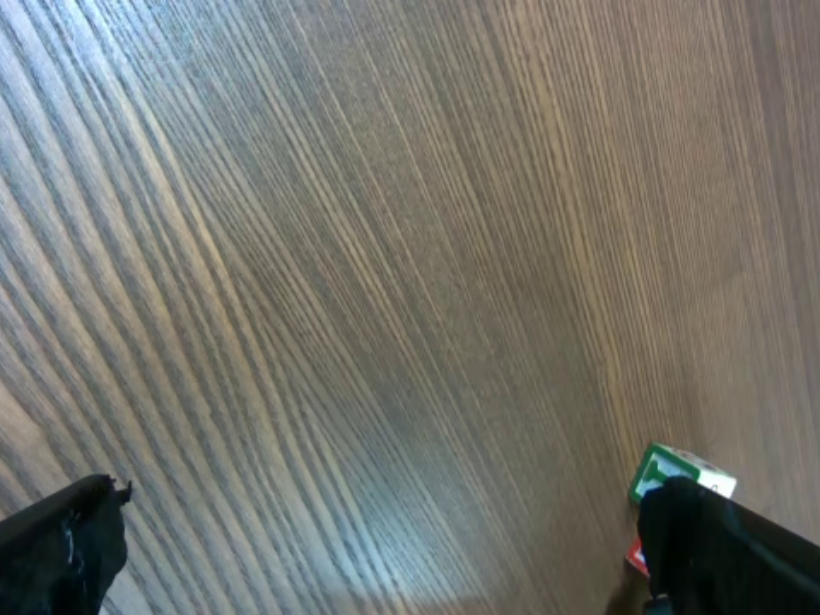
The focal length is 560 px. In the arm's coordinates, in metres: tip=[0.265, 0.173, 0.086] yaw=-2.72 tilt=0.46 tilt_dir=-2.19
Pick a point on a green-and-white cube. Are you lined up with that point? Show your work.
Green-and-white cube: pixel (668, 462)
Going straight down, the gripper lands at: (271, 345)
Error right in the image ≈ 0.185 m
Error up in the image ≈ -0.076 m
Image right, in the arm's axes = (cos(yaw), sin(yaw)) = (cos(-2.72), sin(-2.72)) = (-0.912, -0.409)
Image up, in the arm's axes = (-sin(yaw), cos(yaw)) = (0.409, -0.912)
Move = error right · image right + error up · image up = 0.185 · (-0.912, -0.409) + (-0.076) · (0.409, -0.912) = (-0.200, -0.006) m
Goal = tip + move = (0.265, 0.173) + (-0.200, -0.006) = (0.065, 0.167) m
Distance to move = √((-0.200)² + (-0.006)²) = 0.200 m
Lined up (within 0.02 m)? 0.200 ≥ 0.02, so no
